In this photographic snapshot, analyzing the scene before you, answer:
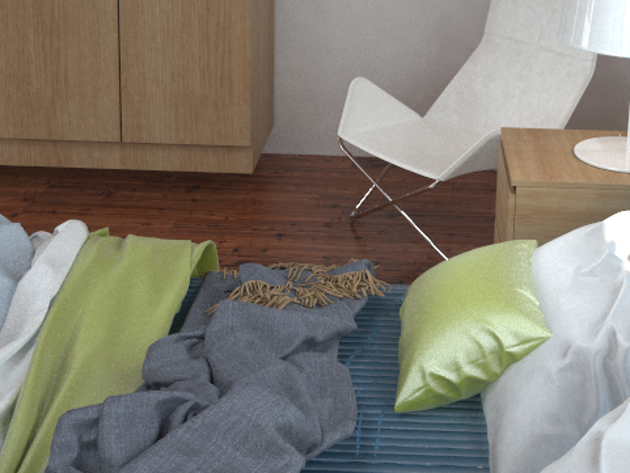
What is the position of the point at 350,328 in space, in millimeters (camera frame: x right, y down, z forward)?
(73, 179, 2379)

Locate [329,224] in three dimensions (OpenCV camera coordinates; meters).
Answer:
(0.05, -0.04, 3.87)

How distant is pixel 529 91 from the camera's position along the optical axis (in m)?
3.73

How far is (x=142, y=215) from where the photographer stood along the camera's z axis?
3949mm

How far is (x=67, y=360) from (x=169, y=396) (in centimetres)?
47

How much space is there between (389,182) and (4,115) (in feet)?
4.49

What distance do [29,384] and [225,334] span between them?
35cm

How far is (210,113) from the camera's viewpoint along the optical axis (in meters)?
3.87

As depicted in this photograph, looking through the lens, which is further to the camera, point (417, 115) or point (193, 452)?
point (417, 115)

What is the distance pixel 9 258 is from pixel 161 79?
1.25 meters

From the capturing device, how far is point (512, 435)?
2.05 metres

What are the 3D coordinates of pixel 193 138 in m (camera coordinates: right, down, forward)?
(-0.41, -0.33, 3.92)

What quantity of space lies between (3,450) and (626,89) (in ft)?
9.82

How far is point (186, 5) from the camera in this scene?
12.3 ft

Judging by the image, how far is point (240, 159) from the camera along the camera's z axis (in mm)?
3963

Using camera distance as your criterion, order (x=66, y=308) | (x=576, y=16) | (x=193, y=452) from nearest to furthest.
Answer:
(x=193, y=452), (x=66, y=308), (x=576, y=16)

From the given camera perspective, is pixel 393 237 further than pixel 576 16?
Yes

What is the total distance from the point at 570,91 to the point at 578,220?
891 mm

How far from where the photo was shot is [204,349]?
86.7 inches

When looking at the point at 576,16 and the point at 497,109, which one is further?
the point at 497,109

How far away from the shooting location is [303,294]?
2.53 metres

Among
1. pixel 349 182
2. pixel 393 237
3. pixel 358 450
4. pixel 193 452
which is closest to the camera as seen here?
pixel 193 452

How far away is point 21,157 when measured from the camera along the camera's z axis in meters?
4.04
